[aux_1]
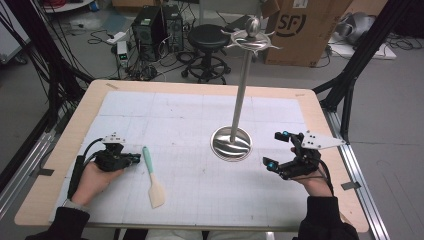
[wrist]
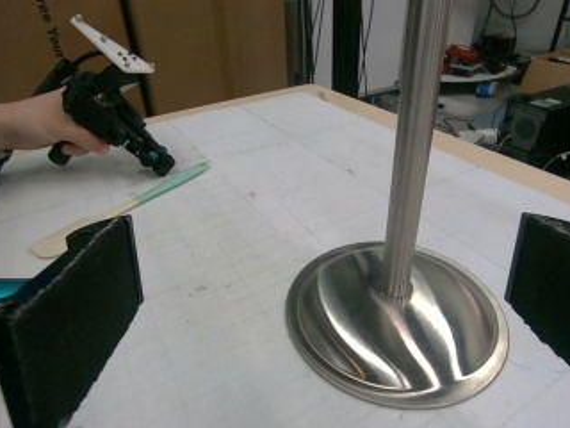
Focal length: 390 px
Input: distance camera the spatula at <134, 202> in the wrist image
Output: Around 419 millimetres
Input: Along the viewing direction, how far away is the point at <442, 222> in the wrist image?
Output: Around 355 millimetres
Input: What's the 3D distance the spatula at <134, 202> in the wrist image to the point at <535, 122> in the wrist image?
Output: Around 1669 millimetres
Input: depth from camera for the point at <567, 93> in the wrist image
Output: Around 1683 millimetres
